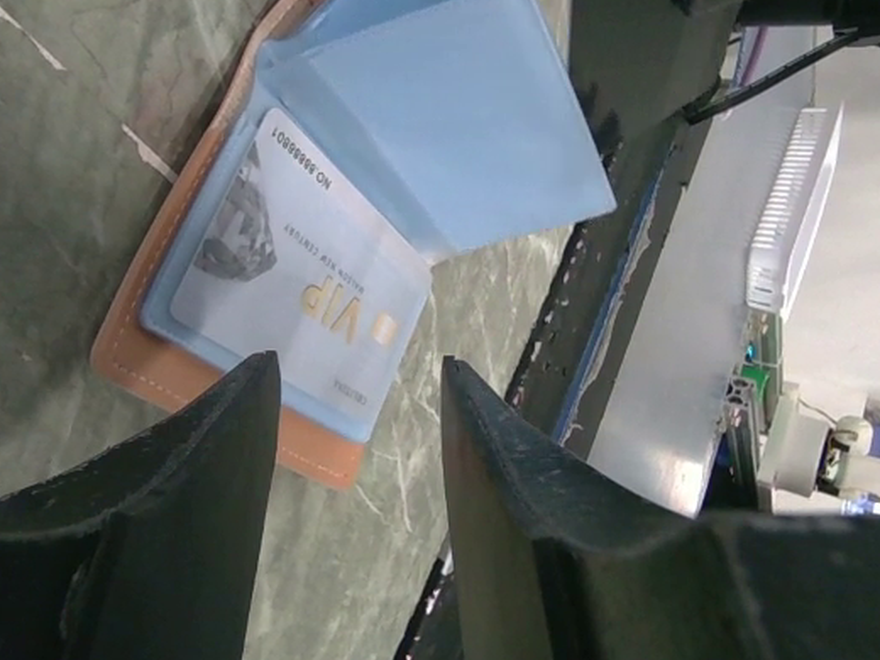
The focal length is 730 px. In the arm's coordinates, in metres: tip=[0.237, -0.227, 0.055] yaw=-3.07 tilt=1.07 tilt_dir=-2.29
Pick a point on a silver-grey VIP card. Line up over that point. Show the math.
Silver-grey VIP card: at (303, 275)
Where the gripper would land: (234, 338)
Error right in the image ≈ 0.023 m
Error up in the image ≈ 0.012 m
Image right, in the arm's axes = (cos(yaw), sin(yaw)) = (cos(-3.07), sin(-3.07)) = (-0.997, -0.072)
Image up, in the arm's axes = (-sin(yaw), cos(yaw)) = (0.072, -0.997)
Move = error right × image right + error up × image up = 0.023 × (-0.997, -0.072) + 0.012 × (0.072, -0.997) = (-0.022, -0.014) m
New position = tip + move = (0.237, -0.227) + (-0.022, -0.014) = (0.215, -0.241) m
Distance to move = √((-0.022)² + (-0.014)²) = 0.026 m
Lined up before the move (within 0.02 m)? 0.026 ≥ 0.02, so no
